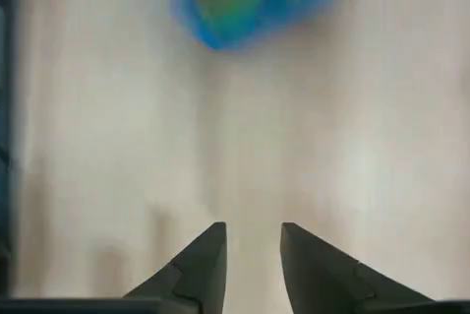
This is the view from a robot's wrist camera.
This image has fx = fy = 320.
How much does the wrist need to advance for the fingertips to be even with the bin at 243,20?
14 cm
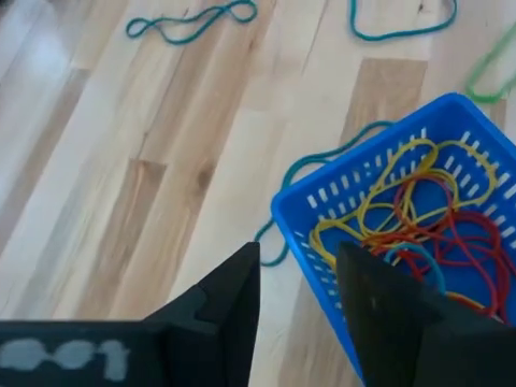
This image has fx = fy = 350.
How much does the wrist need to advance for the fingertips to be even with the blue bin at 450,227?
9 cm
